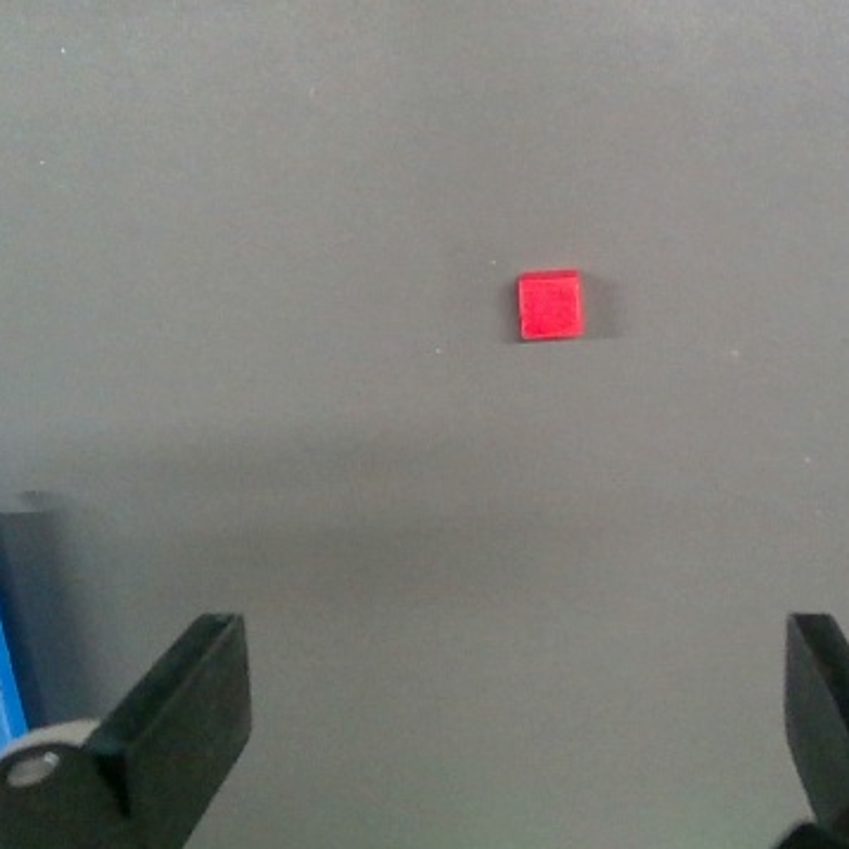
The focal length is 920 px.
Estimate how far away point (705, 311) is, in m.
0.58
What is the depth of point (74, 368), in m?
0.60
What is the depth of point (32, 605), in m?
0.63
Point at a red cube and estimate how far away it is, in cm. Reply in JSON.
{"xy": [549, 295], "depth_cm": 56.9}
